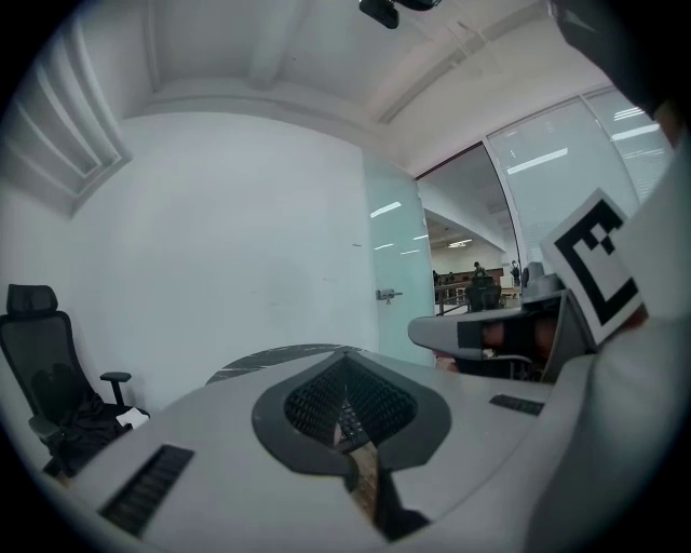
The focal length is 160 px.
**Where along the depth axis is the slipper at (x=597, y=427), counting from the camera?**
slipper not found

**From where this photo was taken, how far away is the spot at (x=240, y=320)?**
approx. 84.4 centimetres

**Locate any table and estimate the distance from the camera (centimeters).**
(x=271, y=358), 78.5 centimetres

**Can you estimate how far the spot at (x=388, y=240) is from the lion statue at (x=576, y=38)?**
no lion statue in this image

